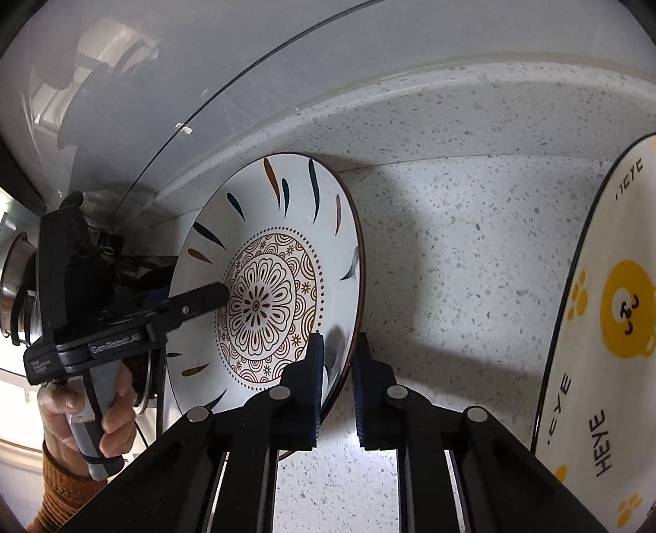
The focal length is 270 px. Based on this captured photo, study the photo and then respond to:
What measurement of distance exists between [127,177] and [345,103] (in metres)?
0.332

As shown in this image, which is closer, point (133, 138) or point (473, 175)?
point (473, 175)

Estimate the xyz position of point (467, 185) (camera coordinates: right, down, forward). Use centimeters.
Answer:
(6.3, -3.7, 10.4)

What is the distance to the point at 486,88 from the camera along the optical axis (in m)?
0.077

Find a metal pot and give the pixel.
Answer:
(11, 294)

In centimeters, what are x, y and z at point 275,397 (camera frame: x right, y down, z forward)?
(-1.6, 4.1, 7.4)

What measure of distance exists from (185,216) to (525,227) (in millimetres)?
375

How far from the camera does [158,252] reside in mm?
369

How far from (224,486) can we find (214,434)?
0.075 feet

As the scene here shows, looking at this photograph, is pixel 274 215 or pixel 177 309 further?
pixel 274 215

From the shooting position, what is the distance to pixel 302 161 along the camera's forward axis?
149 mm

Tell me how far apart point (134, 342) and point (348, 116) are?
17.4 cm

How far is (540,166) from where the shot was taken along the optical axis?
3.28 inches

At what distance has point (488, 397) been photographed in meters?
0.078

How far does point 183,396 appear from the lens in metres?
0.157

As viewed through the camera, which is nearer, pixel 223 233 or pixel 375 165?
pixel 375 165

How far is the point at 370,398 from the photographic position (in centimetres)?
7.7

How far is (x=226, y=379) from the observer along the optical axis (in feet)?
0.546
